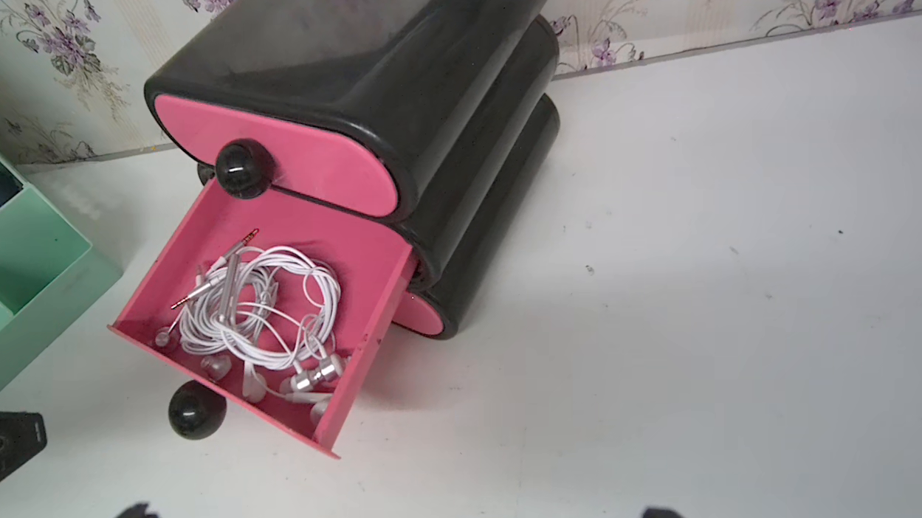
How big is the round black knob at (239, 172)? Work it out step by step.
Physical size ≈ 3.0 cm
Endpoints: (224, 189), (264, 148)
Size in pixels = sqrt((264 - 224)^2 + (189 - 148)^2) = 57 px
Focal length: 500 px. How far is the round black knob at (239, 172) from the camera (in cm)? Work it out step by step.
Distance = focal length * physical size / size in pixels = 500 * 3.0 / 57 = 26.3 cm
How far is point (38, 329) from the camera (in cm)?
43.9
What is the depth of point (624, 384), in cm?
30.1
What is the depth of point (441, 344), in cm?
34.9
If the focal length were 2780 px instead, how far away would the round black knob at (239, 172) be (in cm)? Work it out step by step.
Distance = focal length * physical size / size in pixels = 2780 * 3.0 / 57 = 146.3 cm
